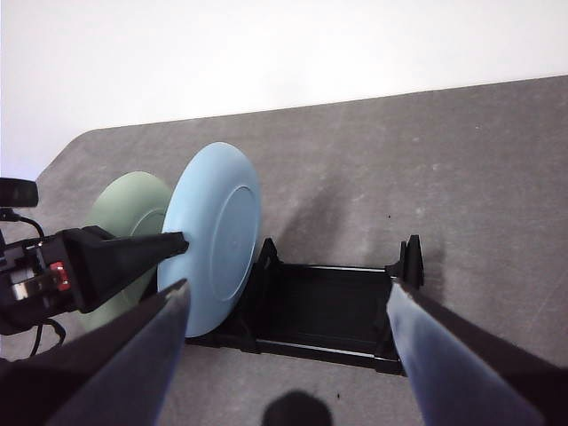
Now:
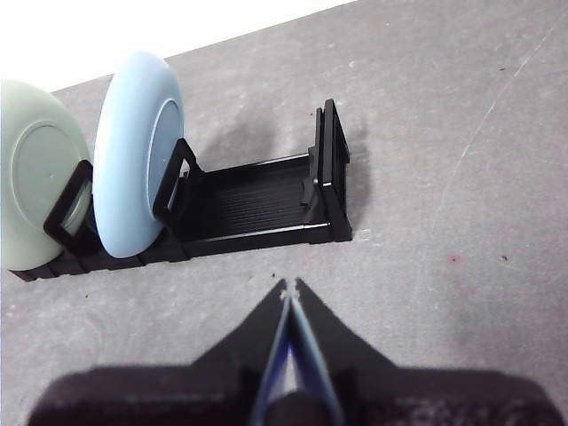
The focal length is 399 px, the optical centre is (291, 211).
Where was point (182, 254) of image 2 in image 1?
[253, 346]
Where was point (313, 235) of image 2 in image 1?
[381, 365]
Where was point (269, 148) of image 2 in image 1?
[345, 246]
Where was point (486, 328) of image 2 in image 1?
out of view
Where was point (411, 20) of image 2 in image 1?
[502, 129]
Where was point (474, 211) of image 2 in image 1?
hidden
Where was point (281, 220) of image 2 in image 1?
[351, 336]
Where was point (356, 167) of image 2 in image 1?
[429, 292]
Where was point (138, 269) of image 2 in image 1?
[212, 350]
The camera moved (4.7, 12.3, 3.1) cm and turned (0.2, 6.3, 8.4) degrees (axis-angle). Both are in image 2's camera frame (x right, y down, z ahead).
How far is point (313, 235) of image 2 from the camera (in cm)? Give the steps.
In image 1: (381, 365)
Lens distortion: small
Corrected for the turn = (381, 365) rotated by (-0.2, -6.3, -8.4) degrees = (357, 352)
Shift in y = 352 − 235 = 117 px
Pixels from centre = 352 − 211 = 141 px
Depth = (focal length × move down − pixels from centre × move ahead) ÷ shift = (399 × 12.3 − 141 × 3.1) ÷ 117 = (4907.7 − 437.1) ÷ 117 = 4470.6 ÷ 117 = 38.2 cm
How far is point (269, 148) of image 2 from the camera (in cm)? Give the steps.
In image 1: (345, 246)
Lens distortion: small
Corrected for the turn = (345, 246) rotated by (-0.2, -6.3, -8.4) degrees = (306, 242)
Shift in y = 242 − 148 = 94 px
Pixels from centre = 242 − 211 = 31 px
Depth = (focal length × move down − pixels from centre × move ahead) ÷ shift = (399 × 12.3 − 31 × 3.1) ÷ 94 = (4907.7 − 96.1) ÷ 94 = 4811.6 ÷ 94 = 51.2 cm
